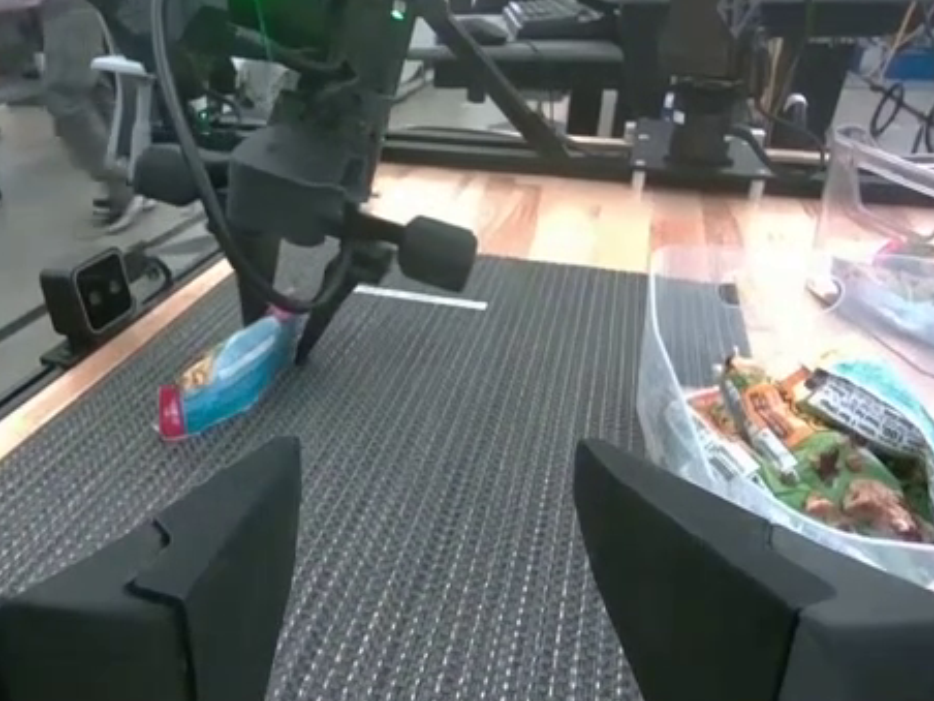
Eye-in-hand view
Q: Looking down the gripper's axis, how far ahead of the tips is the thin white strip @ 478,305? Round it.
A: About 35 cm, forward only.
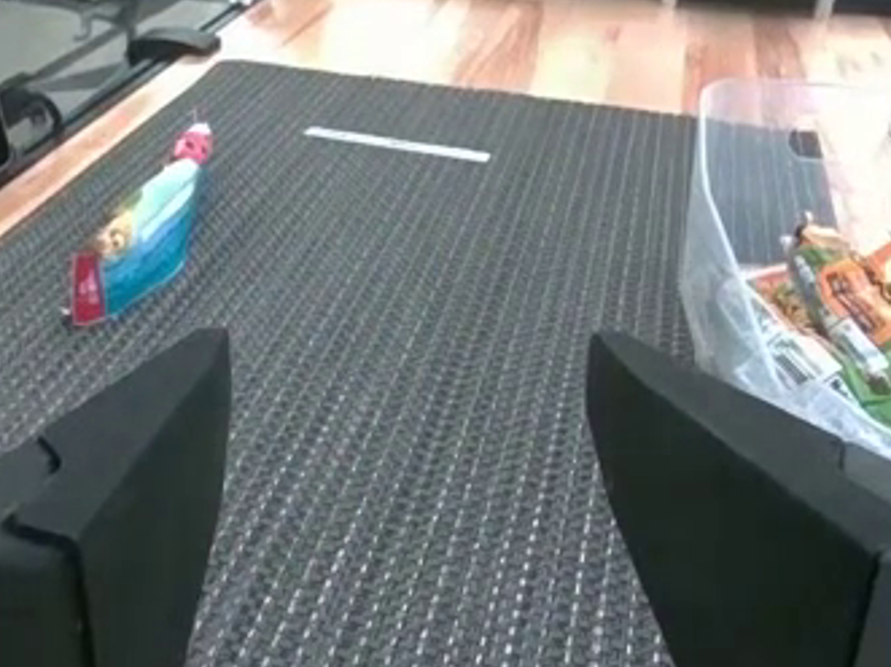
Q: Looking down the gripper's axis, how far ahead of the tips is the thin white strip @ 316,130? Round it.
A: About 38 cm, forward only.
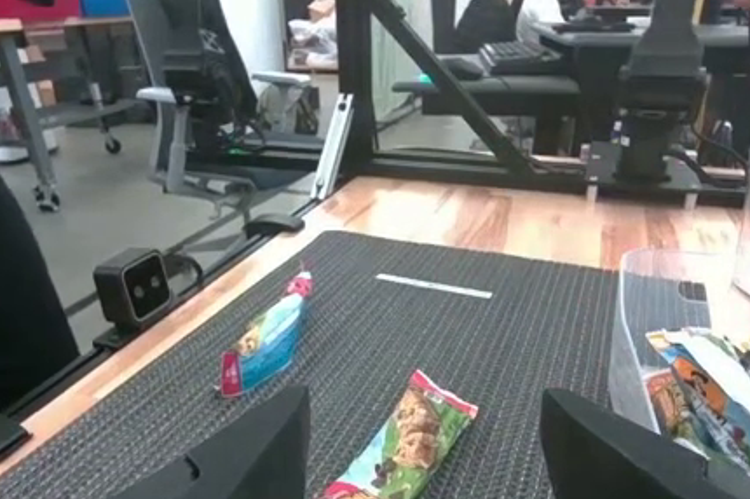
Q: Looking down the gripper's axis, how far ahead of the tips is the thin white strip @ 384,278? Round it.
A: About 38 cm, forward only.
